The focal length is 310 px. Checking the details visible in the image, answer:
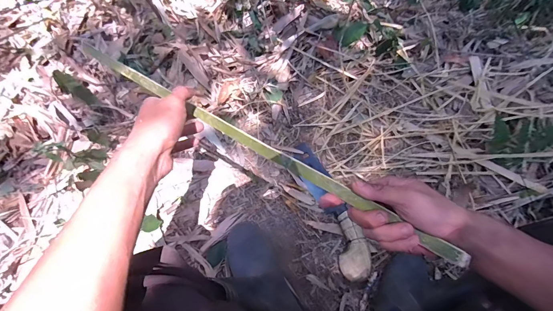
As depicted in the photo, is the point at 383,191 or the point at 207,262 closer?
the point at 383,191

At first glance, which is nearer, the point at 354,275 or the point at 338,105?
the point at 354,275

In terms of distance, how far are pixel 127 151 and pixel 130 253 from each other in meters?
0.094

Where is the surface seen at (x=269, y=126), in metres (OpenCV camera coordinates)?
(-0.020, -0.083, 0.888)

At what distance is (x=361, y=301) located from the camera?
2.213 ft

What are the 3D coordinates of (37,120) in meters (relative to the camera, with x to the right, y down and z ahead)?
(-0.631, -0.092, 0.809)

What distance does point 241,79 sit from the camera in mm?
914

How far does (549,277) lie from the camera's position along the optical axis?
30.2cm

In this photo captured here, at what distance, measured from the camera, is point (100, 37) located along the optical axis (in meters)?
0.911

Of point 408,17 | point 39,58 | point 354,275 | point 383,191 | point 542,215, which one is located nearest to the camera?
point 383,191

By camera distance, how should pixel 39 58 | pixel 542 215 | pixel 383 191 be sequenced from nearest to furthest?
1. pixel 383 191
2. pixel 542 215
3. pixel 39 58

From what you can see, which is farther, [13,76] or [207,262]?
[13,76]

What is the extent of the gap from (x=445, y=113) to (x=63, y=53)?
1143 millimetres

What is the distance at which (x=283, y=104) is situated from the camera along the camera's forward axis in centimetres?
91.2

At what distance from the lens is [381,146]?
2.813ft

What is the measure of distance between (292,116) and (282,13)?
40.1 centimetres

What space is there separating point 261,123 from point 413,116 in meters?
0.456

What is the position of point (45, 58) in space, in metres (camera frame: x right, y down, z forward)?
(-0.667, -0.279, 0.884)

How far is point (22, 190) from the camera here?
77.4 centimetres

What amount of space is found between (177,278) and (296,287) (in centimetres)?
39.9

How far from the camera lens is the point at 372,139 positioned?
0.862 meters

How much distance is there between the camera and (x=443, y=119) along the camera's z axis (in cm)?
90.1

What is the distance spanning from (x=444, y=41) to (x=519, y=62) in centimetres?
23.5
